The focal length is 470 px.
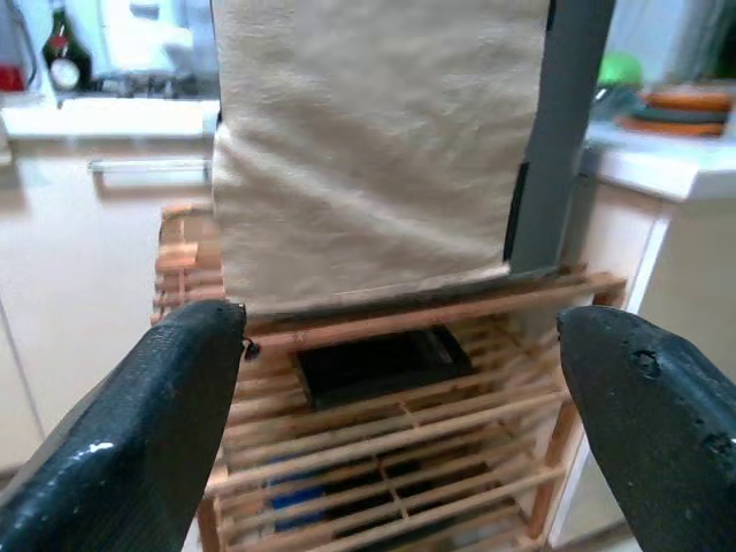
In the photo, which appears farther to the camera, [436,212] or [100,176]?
[100,176]

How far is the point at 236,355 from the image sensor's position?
9.4 centimetres

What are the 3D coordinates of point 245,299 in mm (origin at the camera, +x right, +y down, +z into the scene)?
(-121, 29, 444)

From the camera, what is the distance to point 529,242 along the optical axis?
1.817 ft

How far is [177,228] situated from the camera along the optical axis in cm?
74.4

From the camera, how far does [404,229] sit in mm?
469

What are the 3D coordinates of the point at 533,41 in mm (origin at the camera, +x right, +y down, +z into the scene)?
(154, -217, 441)

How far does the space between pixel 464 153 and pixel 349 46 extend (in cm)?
15.1

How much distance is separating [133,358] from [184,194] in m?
0.836

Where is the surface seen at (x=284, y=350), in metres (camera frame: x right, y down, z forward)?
(-0.088, 0.081, 0.468)

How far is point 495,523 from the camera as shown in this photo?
2.828 ft

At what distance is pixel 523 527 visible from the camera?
861 millimetres

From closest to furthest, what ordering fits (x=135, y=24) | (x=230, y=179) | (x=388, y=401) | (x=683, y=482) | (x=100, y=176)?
(x=683, y=482) < (x=230, y=179) < (x=388, y=401) < (x=100, y=176) < (x=135, y=24)

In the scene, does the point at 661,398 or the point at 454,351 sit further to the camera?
the point at 454,351

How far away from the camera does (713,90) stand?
0.853 metres

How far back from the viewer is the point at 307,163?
16.17 inches

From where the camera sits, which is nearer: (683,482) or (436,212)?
(683,482)

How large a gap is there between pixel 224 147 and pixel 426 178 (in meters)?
0.190

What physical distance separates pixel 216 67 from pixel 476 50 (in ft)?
0.751

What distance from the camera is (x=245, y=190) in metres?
0.405

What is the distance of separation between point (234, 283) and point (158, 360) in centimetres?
38.2

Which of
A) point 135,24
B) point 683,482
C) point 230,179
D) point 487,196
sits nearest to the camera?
point 683,482

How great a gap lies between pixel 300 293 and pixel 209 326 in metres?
0.380
